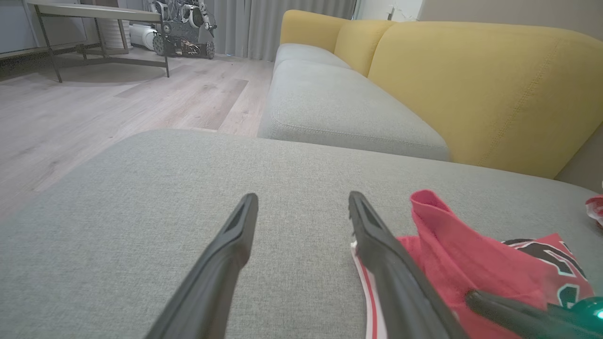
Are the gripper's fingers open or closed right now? Open
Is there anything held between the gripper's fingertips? No, nothing between the fingertips
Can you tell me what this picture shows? A gripper's dark fingers reach over a grey seat with crumpled red and white material on it, with a yellow-backed sofa, a wood-look floor and a table beyond.
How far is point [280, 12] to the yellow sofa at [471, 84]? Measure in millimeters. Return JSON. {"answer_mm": 3285}
